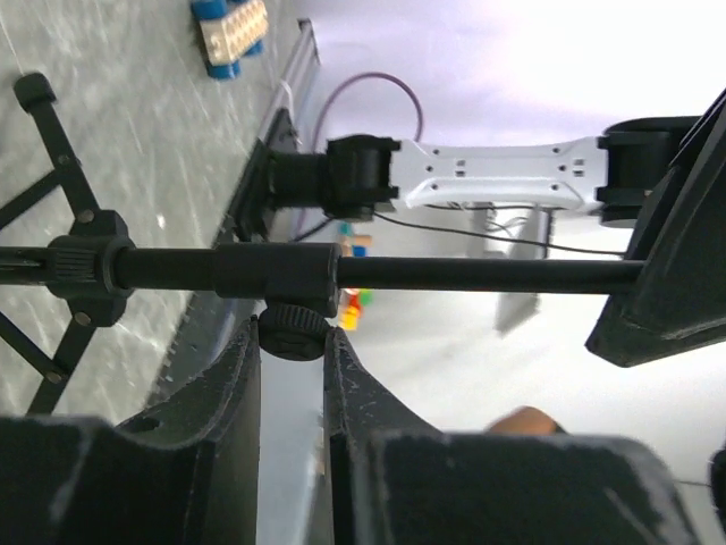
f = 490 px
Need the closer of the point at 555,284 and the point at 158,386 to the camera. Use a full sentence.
Of the two, the point at 555,284 and the point at 158,386, the one nearest the camera is the point at 555,284.

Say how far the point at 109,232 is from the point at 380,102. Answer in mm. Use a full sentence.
Measured point to point, the point at 109,232 and the point at 380,102 are 693 millimetres apart.

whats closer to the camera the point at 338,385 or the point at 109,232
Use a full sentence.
Of the point at 338,385 and the point at 109,232, nearest the camera position is the point at 338,385.

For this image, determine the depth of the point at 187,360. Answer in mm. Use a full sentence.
The point at 187,360 appears at a camera distance of 397 millimetres.

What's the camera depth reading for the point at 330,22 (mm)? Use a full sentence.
Looking through the camera, the point at 330,22 is about 703 millimetres away.

